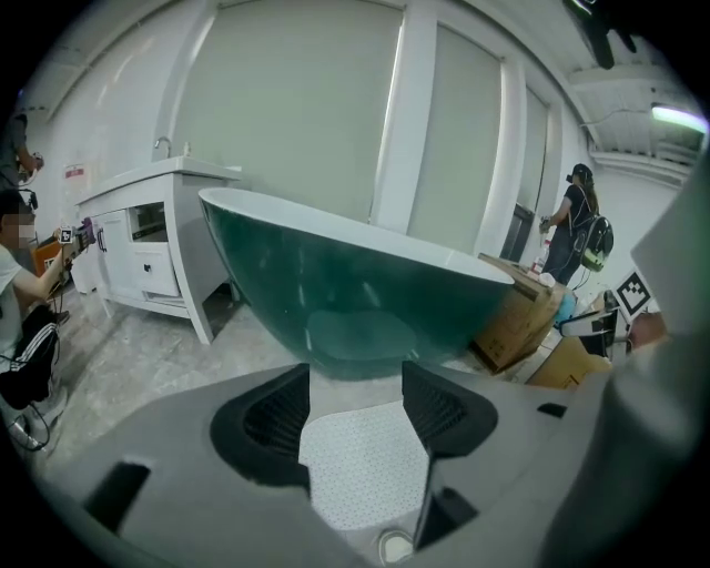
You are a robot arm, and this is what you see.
Looking at the surface at (261, 308) and the surface at (219, 159), the one further back is the surface at (219, 159).
In this image, the depth of the surface at (343, 342) is roughly 44.9 centimetres.
When the surface at (325, 142) and the surface at (231, 237) are compared by camera distance, the farther is the surface at (325, 142).
